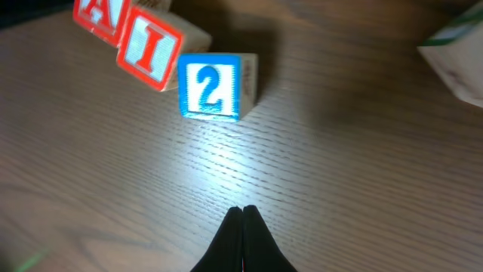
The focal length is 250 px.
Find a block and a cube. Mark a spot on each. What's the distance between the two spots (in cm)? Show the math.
Block: at (216, 75), depth ≈ 10.6 cm
Cube: at (99, 14), depth ≈ 11.6 cm
Gap across the image ≈ 6.5 cm
Depth gap = 11.6 − 10.6 = 1.0 cm
Total distance = √(gap across the image² + depth gap²) = √(6.5² + 1.0²) = 6.6 cm
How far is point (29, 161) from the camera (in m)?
0.218
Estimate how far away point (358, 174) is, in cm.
13.1
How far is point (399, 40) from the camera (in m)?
0.106
